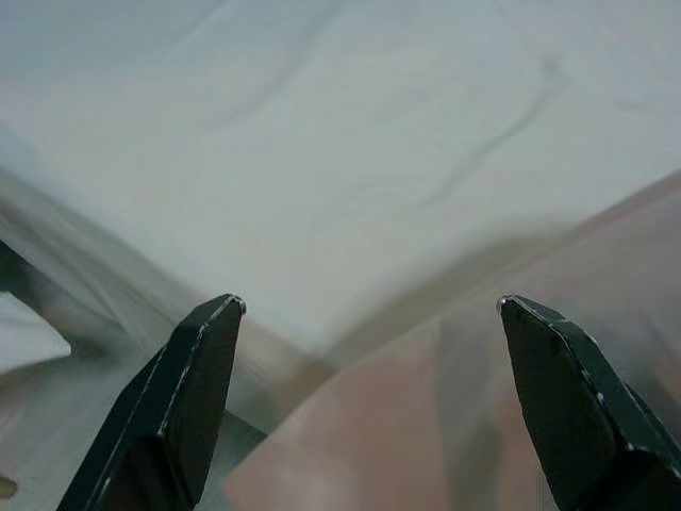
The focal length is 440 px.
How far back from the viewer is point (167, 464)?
6.8 centimetres

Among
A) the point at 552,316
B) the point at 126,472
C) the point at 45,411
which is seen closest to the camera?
the point at 126,472

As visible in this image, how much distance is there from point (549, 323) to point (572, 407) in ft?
0.063

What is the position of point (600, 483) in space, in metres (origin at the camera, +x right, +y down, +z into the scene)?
(0.042, 0.037, 0.070)

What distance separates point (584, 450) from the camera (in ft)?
0.240

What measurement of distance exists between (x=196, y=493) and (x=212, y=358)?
0.024m

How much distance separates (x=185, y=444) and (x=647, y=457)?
72 millimetres

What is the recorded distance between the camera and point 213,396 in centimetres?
8.7

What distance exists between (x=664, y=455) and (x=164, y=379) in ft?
0.258

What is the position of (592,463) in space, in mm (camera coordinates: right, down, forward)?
(41, 34, 71)

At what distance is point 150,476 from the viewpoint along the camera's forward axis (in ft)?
0.222

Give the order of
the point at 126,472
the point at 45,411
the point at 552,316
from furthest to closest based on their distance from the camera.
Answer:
the point at 45,411, the point at 552,316, the point at 126,472

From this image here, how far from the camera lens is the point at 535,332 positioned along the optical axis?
9.3cm

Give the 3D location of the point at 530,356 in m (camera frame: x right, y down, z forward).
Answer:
(0.040, 0.022, 0.093)

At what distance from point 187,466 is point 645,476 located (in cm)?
7.2

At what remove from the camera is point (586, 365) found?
0.252 feet

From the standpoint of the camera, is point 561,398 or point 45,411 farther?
point 45,411

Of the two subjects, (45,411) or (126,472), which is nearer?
(126,472)

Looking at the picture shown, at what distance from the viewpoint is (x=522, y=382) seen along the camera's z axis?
0.097 meters

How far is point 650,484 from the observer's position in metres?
0.064

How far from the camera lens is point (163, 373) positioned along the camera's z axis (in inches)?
2.92

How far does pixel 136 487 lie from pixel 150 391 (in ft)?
0.046

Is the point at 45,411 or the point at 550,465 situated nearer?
the point at 550,465
